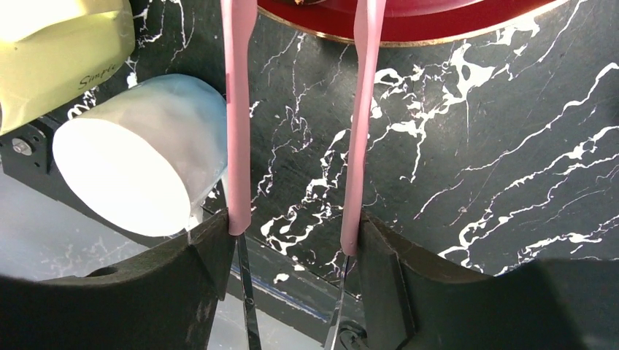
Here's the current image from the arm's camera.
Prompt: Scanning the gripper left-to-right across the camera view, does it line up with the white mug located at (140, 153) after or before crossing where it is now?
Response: before

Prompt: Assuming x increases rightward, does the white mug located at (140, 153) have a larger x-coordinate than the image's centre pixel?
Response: no

